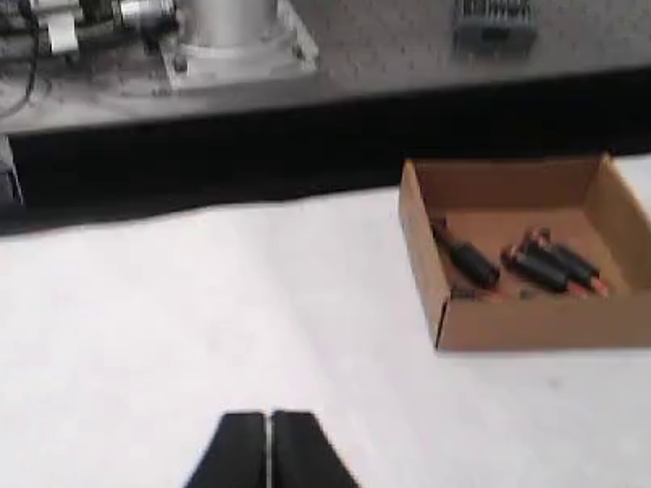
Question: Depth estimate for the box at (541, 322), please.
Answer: 45.2 cm

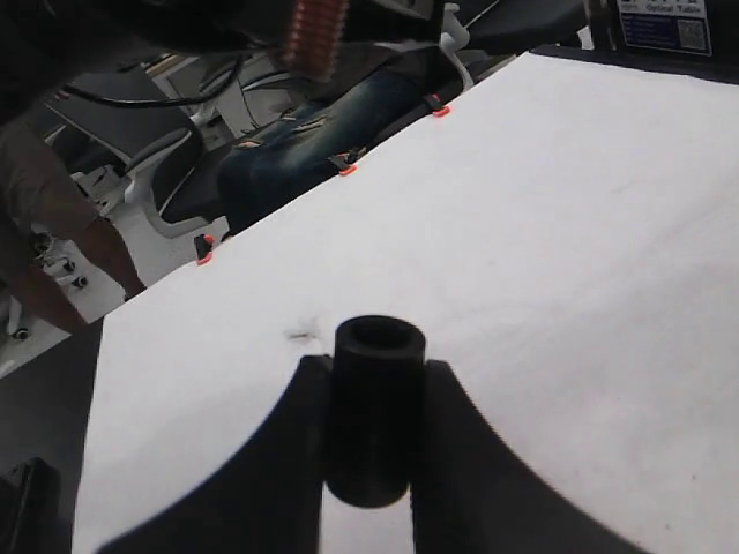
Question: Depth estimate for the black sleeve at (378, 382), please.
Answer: 9.9 cm

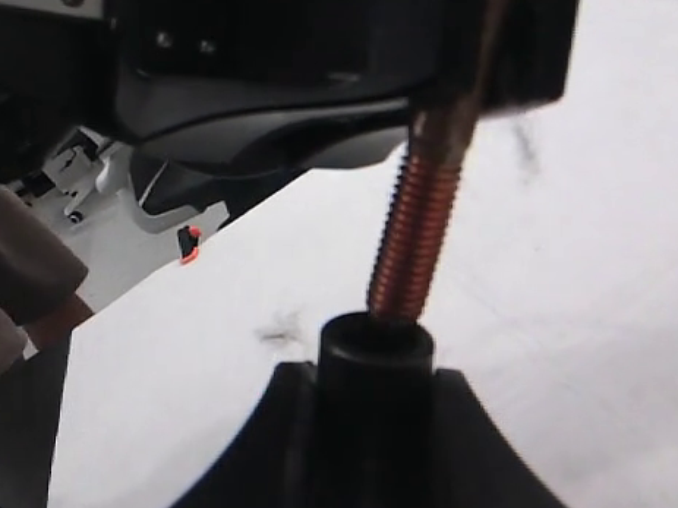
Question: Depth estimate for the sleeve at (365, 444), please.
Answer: 10.2 cm

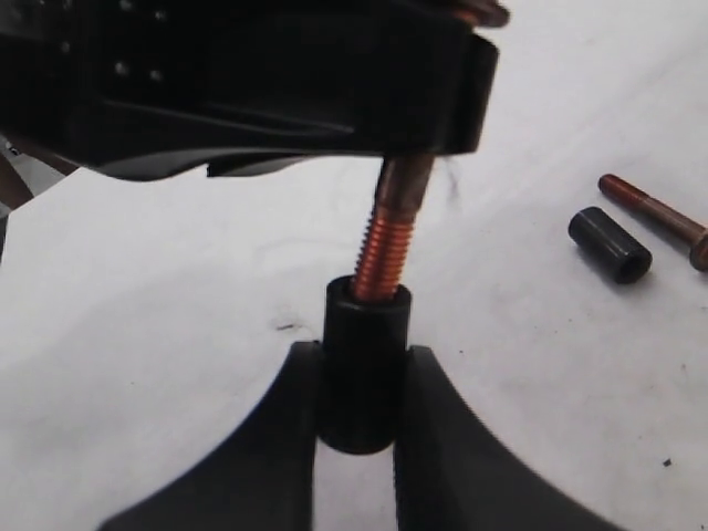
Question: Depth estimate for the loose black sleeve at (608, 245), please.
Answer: 22.7 cm

